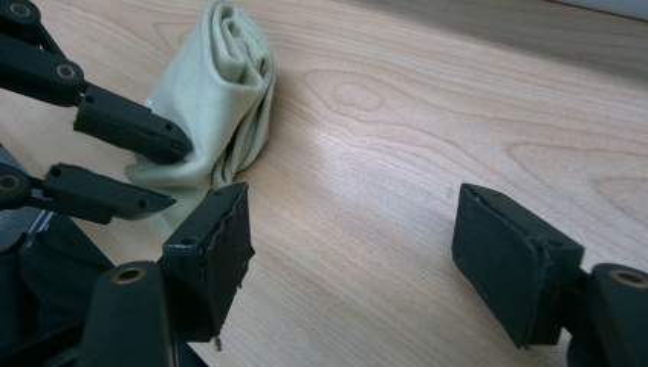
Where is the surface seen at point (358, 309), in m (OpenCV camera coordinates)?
(0.013, 0.047, 0.123)

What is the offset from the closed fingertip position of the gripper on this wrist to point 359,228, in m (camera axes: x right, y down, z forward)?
(0.006, 0.011, 0.020)

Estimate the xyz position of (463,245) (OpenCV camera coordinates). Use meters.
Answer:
(0.039, 0.017, 0.093)

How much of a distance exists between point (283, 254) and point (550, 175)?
105 mm

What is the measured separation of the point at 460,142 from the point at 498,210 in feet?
0.185

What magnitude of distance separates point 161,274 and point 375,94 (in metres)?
0.117

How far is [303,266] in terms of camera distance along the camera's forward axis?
0.135 meters

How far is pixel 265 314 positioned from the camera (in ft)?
0.441

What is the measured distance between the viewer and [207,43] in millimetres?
119

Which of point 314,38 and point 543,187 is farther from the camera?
point 314,38

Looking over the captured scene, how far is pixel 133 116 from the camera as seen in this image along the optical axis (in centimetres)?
12.7

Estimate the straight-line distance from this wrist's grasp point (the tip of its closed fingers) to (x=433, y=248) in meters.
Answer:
0.037

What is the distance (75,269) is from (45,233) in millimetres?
70

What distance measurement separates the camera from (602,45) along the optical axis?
12.2cm

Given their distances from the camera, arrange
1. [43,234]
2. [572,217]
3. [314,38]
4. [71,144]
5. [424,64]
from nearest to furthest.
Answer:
[572,217], [424,64], [314,38], [71,144], [43,234]

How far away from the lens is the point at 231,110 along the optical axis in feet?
0.391

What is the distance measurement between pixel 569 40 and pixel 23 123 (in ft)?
1.089

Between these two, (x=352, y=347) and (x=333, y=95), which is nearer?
(x=352, y=347)

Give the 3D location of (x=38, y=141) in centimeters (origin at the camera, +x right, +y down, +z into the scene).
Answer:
(-19.5, -2.9, 22.6)

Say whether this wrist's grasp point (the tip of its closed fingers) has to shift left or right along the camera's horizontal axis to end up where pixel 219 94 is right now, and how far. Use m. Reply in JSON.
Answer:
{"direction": "left", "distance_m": 0.044}

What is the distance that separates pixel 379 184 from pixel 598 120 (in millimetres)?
79

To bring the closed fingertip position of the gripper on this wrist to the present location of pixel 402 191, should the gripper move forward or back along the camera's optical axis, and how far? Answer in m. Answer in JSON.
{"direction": "forward", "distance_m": 0.019}

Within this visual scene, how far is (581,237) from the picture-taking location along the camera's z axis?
4.20 inches

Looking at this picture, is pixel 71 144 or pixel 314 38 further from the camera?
pixel 71 144

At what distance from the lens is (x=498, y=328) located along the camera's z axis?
10.7 cm

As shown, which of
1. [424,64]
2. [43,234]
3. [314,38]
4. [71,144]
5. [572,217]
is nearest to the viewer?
[572,217]

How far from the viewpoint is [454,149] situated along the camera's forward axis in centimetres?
12.9
